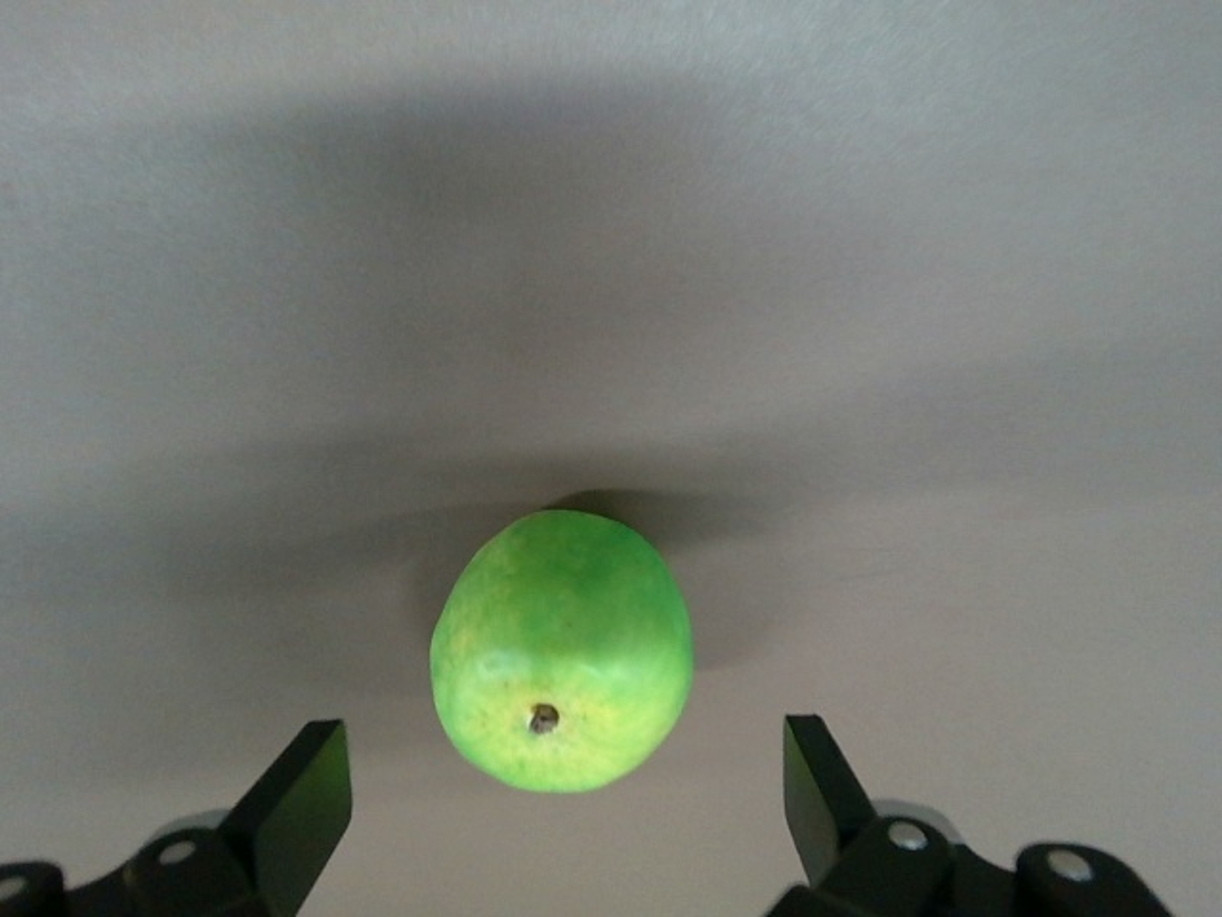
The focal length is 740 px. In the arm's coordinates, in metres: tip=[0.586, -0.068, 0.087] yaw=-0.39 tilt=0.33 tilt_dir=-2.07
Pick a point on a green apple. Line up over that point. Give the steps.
Green apple: pixel (562, 639)
Where the gripper would land: (579, 612)
Offset right in the picture: about -0.005 m
Offset up in the picture: about -0.004 m
Picture right, in the arm's axes = (cos(yaw), sin(yaw)) = (cos(-0.39), sin(-0.39)) = (0.925, -0.380)
Picture up, in the arm's axes = (-sin(yaw), cos(yaw)) = (0.380, 0.925)
Move = offset right * picture right + offset up * picture up = -0.005 * (0.925, -0.380) + (-0.004) * (0.380, 0.925) = (-0.006, -0.002) m
New position = tip + move = (0.586, -0.068) + (-0.006, -0.002) = (0.580, -0.070) m
Length of the move = sqrt((-0.006)^2 + (-0.002)^2) = 0.006 m
Lined up to begin with (within 0.02 m)? 0.006 < 0.02, so yes
